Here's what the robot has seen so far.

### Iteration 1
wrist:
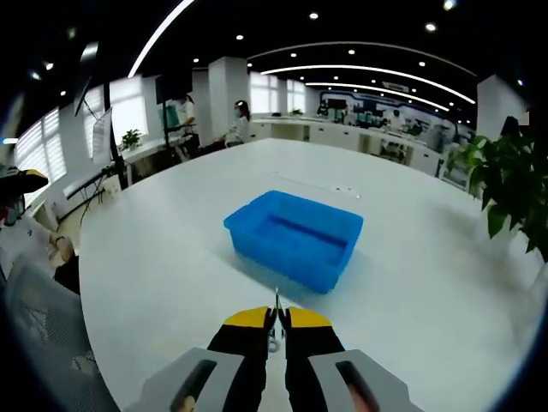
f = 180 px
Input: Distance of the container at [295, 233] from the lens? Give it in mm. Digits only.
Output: 294
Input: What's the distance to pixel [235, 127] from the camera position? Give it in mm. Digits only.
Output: 2028
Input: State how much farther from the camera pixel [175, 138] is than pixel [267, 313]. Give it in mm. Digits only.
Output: 1725

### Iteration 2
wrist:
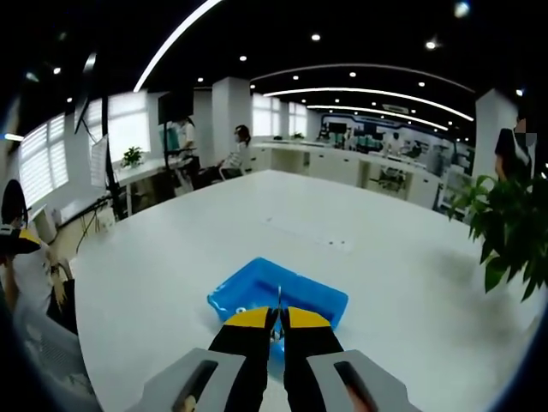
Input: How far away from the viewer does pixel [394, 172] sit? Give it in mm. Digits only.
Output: 3704

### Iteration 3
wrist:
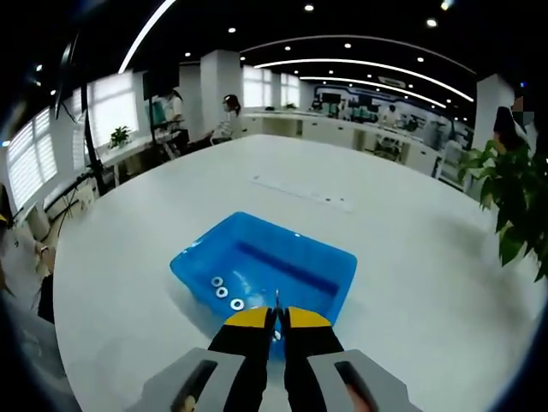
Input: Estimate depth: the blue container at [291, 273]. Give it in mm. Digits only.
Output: 220
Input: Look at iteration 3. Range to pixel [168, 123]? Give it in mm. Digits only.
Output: 1307

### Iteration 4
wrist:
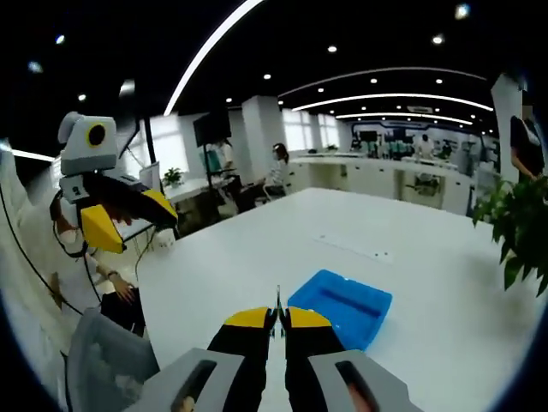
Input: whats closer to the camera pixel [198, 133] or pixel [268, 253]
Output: pixel [268, 253]
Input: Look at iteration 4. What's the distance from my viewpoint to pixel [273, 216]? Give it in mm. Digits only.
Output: 835
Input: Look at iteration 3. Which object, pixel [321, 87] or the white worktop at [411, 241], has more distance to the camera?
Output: pixel [321, 87]
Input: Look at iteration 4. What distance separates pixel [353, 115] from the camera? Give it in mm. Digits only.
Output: 5128
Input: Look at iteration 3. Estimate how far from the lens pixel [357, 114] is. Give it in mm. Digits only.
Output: 4169
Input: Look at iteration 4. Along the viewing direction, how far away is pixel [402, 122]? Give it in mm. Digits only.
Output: 4177
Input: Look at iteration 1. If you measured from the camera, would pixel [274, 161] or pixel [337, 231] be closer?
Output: pixel [337, 231]
